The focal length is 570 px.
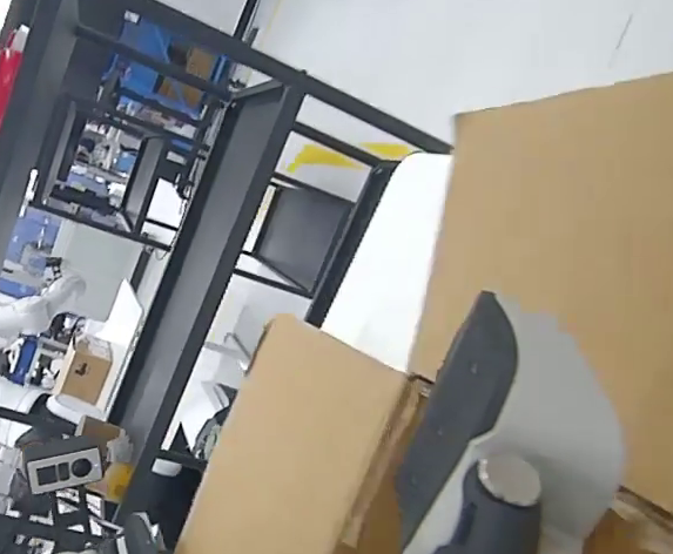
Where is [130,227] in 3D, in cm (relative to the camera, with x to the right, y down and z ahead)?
(-63.5, -14.2, 170.6)

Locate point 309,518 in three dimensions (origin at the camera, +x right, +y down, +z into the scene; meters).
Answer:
(-0.013, 0.120, 0.283)

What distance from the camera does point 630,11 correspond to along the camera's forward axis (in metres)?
1.362

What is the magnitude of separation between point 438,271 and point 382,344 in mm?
352

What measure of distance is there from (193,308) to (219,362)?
1295 millimetres

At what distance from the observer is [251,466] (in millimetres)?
338

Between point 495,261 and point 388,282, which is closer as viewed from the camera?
point 495,261

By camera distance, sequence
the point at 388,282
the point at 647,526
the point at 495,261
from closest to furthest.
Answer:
the point at 647,526 → the point at 495,261 → the point at 388,282

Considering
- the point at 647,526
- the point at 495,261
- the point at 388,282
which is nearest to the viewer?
the point at 647,526

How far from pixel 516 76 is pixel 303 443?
1.517 metres

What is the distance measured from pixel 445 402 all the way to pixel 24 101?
73.4 centimetres

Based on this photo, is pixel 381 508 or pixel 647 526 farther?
pixel 381 508

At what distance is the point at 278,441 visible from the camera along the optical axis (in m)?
0.322

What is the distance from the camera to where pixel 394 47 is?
7.335 feet

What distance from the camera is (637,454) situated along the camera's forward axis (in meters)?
0.173

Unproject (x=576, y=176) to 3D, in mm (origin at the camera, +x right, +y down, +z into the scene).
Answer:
(78, -32, 206)

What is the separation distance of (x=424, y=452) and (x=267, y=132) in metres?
0.743

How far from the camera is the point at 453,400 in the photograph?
98mm

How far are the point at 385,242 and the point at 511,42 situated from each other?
1244mm

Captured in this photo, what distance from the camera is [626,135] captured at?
190mm

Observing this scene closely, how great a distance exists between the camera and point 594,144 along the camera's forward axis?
0.201 m

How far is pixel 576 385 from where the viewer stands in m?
0.091
